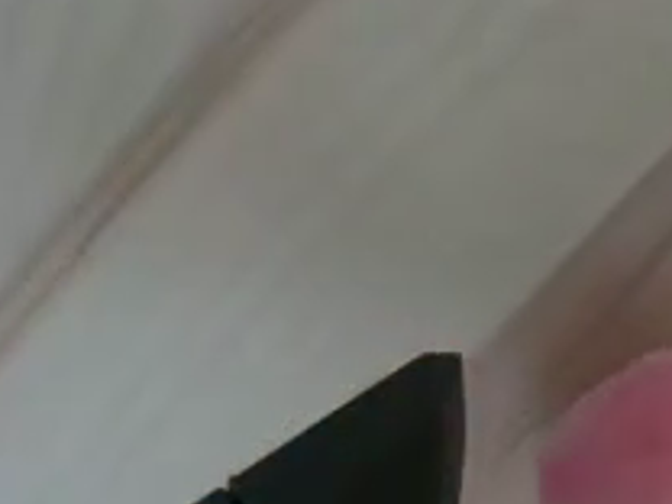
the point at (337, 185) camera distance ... 4.8in
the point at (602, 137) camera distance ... 4.5in
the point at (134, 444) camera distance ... 5.4in
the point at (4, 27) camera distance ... 4.7in
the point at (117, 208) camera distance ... 4.9in
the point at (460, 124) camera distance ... 4.6in
